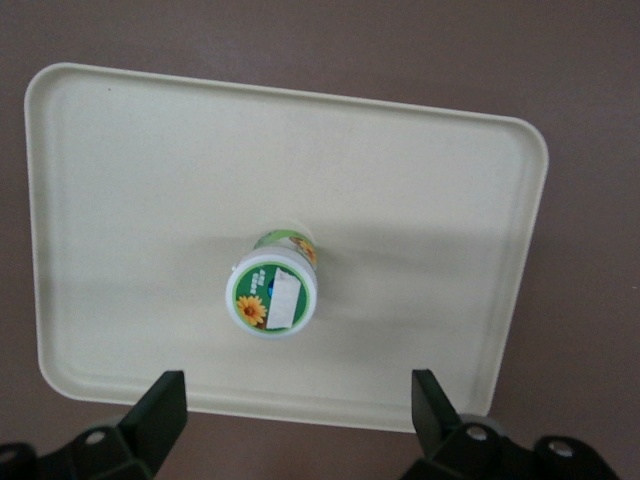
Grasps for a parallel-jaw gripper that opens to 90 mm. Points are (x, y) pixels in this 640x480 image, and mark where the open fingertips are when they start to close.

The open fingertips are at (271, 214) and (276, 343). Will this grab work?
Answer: Yes

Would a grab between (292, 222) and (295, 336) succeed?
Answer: Yes

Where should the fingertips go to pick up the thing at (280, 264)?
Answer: [[221, 263], [330, 299]]

